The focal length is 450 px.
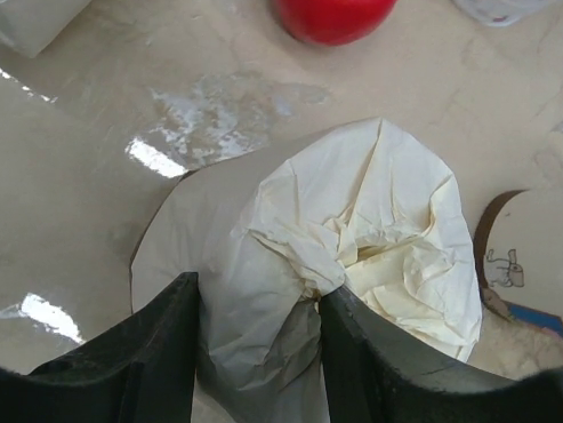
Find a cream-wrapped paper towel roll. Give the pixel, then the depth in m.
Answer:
(394, 210), 0.147 m

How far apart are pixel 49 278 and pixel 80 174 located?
6.2 cm

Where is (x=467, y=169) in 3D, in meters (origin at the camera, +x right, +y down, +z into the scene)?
(0.146, -0.032, 0.358)

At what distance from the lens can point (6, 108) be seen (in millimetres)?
239

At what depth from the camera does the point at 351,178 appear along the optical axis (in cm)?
14.0

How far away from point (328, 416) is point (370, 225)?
0.197 feet

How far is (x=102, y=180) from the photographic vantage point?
258mm

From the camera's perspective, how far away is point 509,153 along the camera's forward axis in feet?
1.228

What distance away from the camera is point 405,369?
0.071m

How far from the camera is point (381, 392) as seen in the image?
7.3 cm

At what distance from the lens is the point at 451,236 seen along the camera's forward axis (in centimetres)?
15.9

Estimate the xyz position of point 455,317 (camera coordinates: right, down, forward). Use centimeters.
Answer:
(5.9, 3.6, 15.3)

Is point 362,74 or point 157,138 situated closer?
point 157,138

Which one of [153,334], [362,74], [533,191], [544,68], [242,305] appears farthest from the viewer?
[544,68]

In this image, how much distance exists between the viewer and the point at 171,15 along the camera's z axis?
27.1cm

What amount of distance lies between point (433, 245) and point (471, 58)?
0.854 ft

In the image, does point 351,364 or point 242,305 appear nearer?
point 351,364

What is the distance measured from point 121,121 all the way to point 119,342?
7.94 inches
